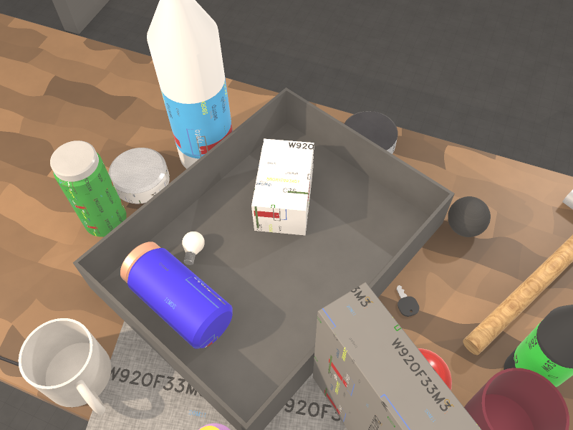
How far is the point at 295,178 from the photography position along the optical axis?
78.1cm

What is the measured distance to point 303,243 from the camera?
2.626 feet

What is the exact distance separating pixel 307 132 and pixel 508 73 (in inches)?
49.59

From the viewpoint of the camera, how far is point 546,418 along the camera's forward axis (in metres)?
0.63

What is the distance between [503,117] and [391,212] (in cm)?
113.6

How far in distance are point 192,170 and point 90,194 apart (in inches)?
5.49

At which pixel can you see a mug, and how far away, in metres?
(63, 360), 0.713 metres

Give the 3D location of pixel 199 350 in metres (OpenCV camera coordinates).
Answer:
(-0.110, 0.172, 0.718)

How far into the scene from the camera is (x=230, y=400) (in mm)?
684

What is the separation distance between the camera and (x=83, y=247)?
31.77 inches

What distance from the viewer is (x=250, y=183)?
85.8 centimetres

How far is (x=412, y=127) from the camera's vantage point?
1.77 metres

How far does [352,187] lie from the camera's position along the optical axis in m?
0.85

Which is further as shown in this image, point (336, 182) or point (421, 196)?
point (336, 182)

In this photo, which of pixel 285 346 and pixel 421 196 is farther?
pixel 421 196

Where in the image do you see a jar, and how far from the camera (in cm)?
(176, 294), 68.7 cm

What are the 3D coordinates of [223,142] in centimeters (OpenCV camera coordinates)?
(-8.9, -10.4, 81.0)

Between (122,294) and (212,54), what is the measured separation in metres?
0.34

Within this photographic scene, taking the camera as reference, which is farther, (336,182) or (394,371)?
(336,182)
